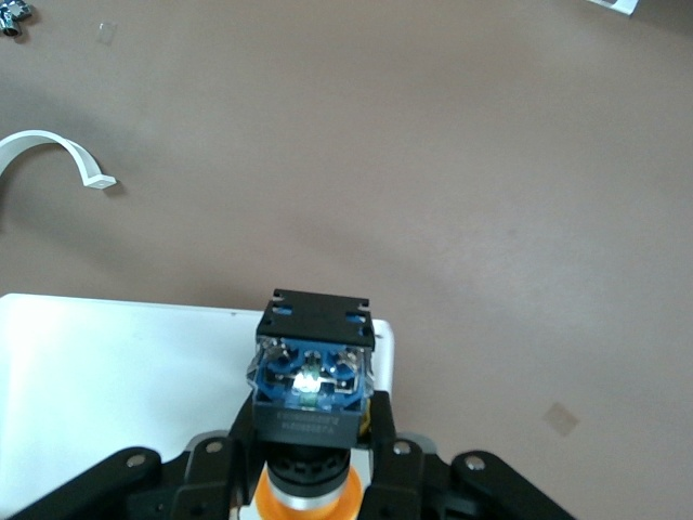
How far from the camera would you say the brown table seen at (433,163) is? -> 0.460 metres.
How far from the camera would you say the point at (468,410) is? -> 0.441 metres.
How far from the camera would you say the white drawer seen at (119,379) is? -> 0.271 metres.
